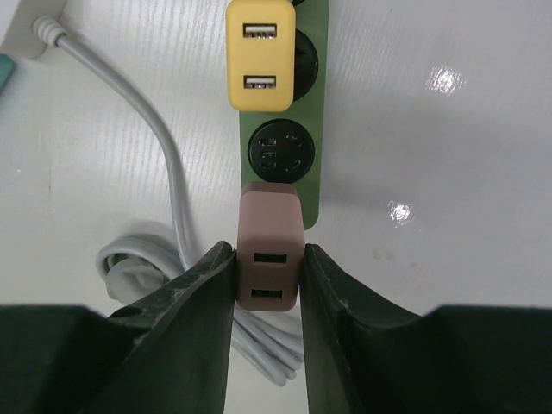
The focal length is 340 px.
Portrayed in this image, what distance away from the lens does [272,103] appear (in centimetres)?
13.3

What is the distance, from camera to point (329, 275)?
0.317 ft

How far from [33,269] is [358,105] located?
26.2cm

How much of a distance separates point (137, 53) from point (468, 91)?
19.8 centimetres

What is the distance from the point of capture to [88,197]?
0.760 ft

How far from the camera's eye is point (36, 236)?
0.243 metres

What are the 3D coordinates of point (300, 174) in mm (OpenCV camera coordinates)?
(15, -17, 192)

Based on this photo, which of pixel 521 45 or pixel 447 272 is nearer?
pixel 521 45

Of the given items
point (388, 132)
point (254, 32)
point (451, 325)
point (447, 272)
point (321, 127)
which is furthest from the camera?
point (447, 272)

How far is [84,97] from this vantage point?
0.207 meters

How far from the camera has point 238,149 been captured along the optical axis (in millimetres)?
218

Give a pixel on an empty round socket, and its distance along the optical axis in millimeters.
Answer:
[278, 149], 186 millimeters

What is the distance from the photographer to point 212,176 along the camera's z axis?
225 millimetres

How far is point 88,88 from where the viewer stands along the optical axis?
205mm

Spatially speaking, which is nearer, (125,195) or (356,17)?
(356,17)

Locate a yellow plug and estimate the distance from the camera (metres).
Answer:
[260,53], 0.126 metres

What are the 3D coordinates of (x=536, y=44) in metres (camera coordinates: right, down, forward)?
(0.151, -0.092, 0.193)

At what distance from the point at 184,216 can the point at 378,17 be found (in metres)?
0.171

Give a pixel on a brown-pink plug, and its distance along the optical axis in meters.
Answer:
[269,247], 0.122 meters

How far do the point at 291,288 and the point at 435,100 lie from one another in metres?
0.170

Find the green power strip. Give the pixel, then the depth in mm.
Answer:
(312, 103), 181 mm
